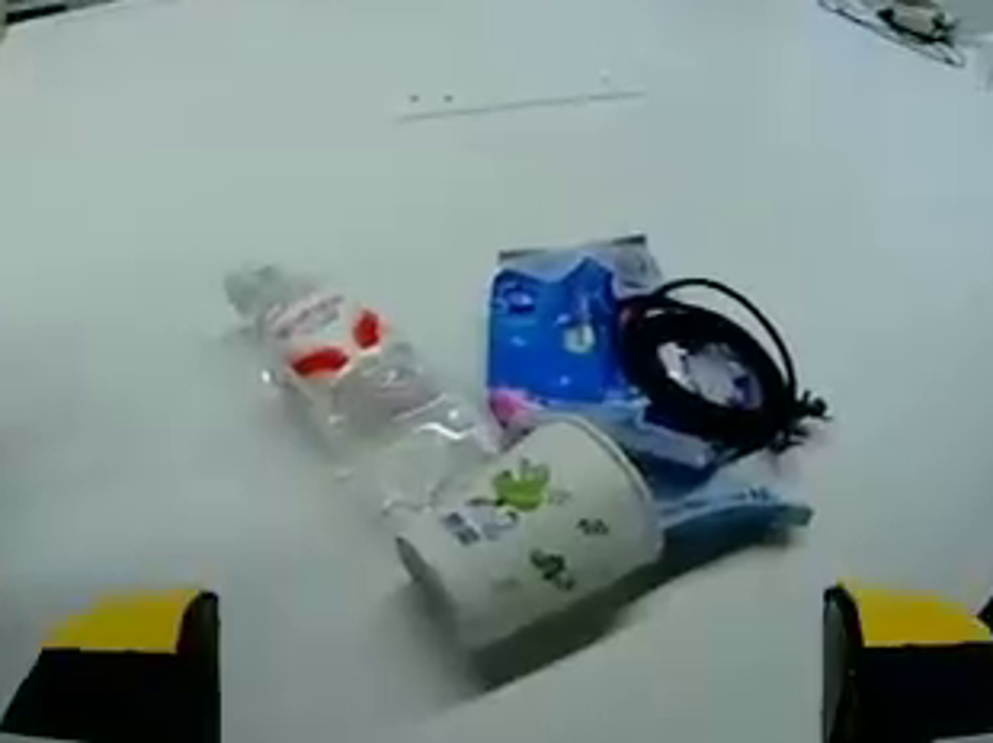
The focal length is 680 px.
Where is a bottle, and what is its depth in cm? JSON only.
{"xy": [385, 417], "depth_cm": 28.1}
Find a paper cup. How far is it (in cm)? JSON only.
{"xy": [549, 523], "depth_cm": 22.5}
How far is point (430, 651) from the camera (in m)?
0.234
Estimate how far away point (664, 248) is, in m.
0.472
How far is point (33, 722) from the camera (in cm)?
5.7
